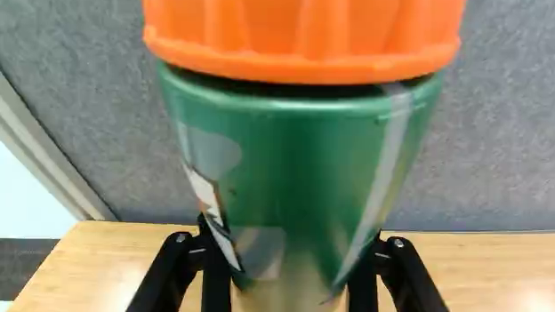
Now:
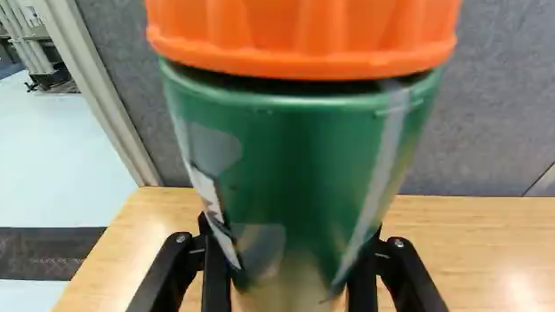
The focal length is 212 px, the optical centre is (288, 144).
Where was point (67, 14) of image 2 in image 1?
out of view
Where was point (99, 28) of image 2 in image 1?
out of view
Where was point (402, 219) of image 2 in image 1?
[460, 276]
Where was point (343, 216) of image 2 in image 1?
on the gripper
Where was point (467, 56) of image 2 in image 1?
out of view
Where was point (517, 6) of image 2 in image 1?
out of view
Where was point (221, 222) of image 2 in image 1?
on the gripper
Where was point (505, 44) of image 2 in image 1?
out of view
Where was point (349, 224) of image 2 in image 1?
on the gripper
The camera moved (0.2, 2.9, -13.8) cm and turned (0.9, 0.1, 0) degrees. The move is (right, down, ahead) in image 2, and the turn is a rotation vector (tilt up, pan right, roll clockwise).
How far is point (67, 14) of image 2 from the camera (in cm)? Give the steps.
Match in image 1: out of view, so can't triangulate
Depth ≈ 26.0 cm
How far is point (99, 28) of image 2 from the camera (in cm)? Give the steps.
Match in image 1: out of view, so can't triangulate
Depth ≈ 28.1 cm
